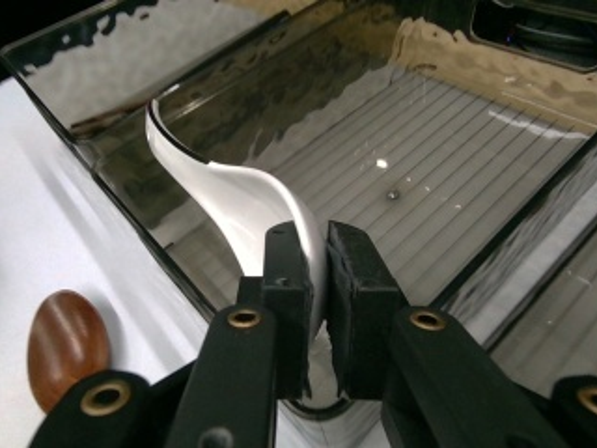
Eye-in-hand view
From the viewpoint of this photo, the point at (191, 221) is 0.253 m away.
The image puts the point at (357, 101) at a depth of 0.298 m.
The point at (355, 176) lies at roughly 0.261 m from the camera.
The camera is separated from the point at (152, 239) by 0.152 m.
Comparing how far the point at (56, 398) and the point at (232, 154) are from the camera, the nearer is the point at (56, 398).
